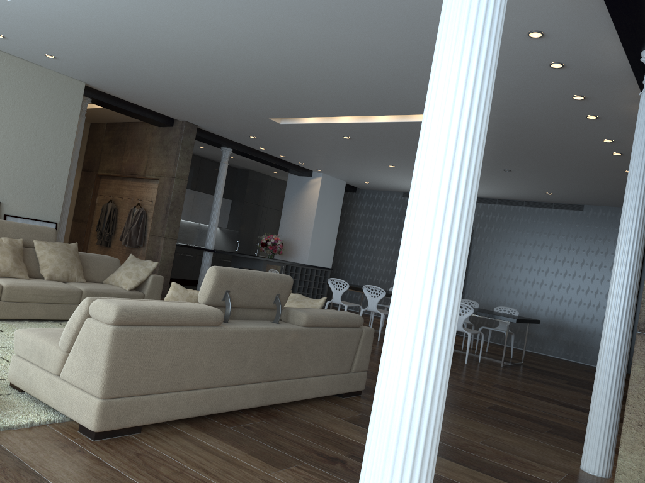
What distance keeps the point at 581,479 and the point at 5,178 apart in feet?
23.5

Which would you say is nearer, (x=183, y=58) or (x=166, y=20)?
(x=166, y=20)

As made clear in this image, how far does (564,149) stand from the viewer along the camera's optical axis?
711 centimetres

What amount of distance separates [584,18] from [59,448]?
4062 mm

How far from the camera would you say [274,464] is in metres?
2.92

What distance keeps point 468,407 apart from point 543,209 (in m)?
7.22

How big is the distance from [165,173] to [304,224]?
12.7 ft

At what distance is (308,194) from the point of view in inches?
493

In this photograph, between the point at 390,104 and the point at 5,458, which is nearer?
the point at 5,458

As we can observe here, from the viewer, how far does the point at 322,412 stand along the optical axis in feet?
13.3

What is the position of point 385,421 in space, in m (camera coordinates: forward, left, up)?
(1.37, -0.15, -0.44)

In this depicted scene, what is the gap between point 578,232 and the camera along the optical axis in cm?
1077

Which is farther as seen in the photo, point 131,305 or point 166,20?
point 166,20

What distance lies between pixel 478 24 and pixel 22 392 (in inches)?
128

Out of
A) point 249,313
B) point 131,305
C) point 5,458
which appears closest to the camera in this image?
point 5,458

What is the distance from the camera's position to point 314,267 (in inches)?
496

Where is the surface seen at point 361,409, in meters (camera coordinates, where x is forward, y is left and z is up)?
(4.36, -0.31, -1.31)

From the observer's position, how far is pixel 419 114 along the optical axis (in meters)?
6.65

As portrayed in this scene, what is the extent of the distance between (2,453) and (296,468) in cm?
139

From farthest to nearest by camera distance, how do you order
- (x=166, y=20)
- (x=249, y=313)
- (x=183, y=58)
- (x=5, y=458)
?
(x=183, y=58), (x=166, y=20), (x=249, y=313), (x=5, y=458)

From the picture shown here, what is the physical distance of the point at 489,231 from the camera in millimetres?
11824

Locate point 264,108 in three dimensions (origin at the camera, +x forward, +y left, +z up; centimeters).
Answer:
(760, 78, 181)

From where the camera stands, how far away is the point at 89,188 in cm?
1077
